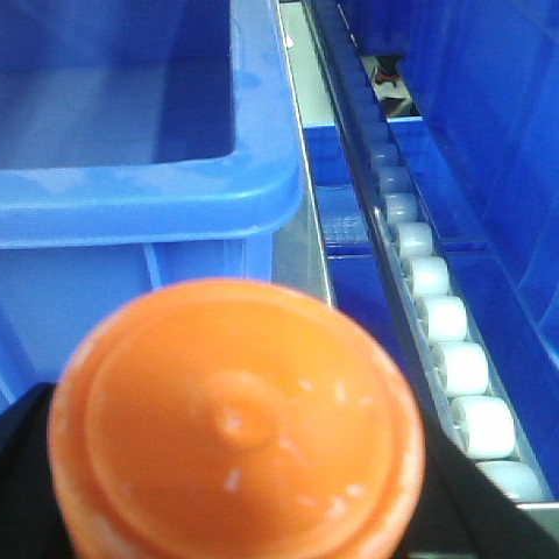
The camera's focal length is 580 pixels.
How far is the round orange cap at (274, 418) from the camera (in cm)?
7.8
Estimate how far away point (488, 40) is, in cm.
37.0
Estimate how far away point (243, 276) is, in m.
0.186
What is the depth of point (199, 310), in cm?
8.4
